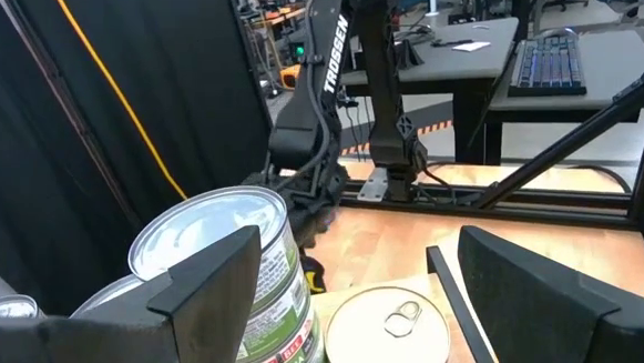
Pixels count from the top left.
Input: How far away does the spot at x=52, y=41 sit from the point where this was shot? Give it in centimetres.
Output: 146.3 centimetres
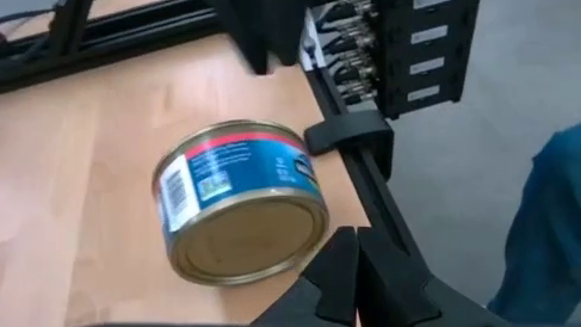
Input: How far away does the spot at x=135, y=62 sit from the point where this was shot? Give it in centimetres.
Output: 42.9 centimetres
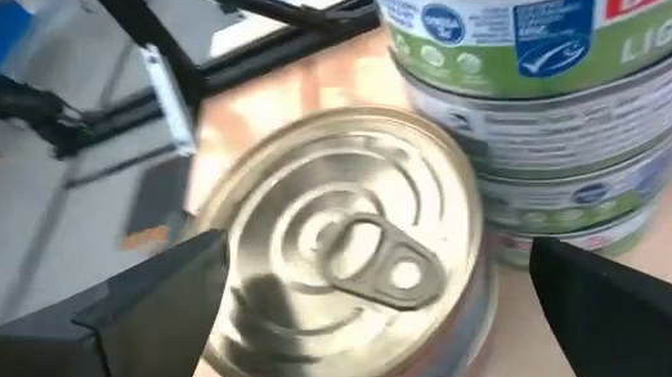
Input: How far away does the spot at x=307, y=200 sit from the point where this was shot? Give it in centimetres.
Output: 12.4 centimetres
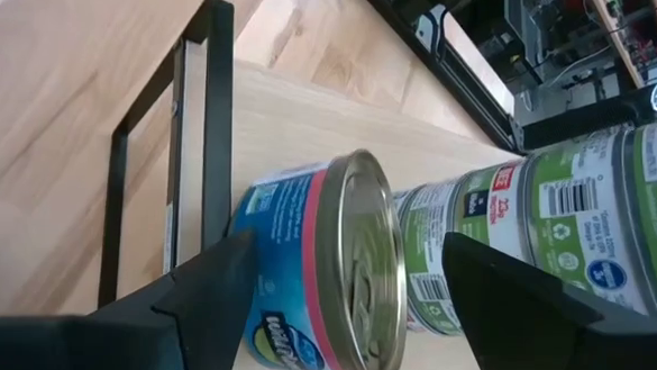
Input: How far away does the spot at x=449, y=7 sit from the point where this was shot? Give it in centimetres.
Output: 52.2 centimetres
